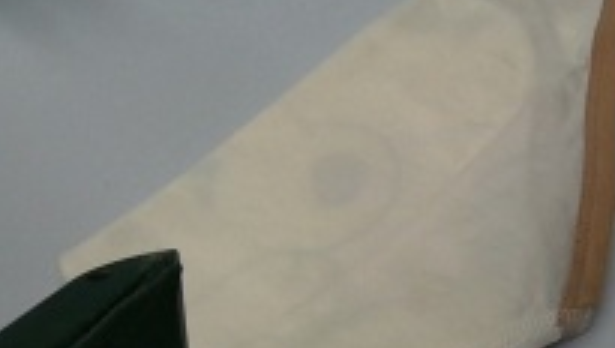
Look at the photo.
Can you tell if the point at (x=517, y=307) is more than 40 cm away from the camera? nope
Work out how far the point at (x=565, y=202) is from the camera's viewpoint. 19.5 cm
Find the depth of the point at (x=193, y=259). 22.9 cm
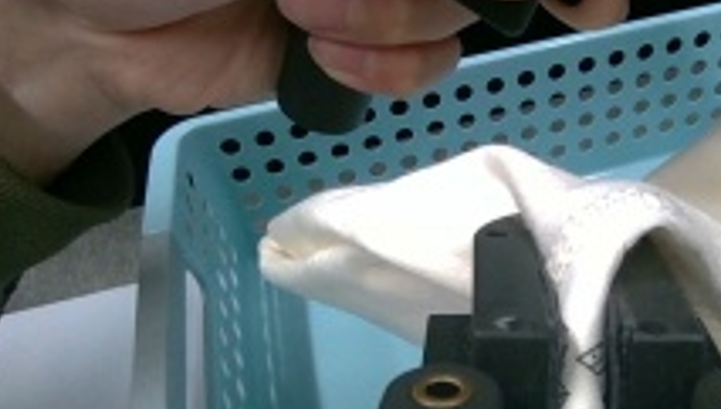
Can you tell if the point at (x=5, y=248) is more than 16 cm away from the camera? yep
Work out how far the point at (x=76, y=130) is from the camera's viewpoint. 20.7 cm
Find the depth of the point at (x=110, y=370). 35.1 cm
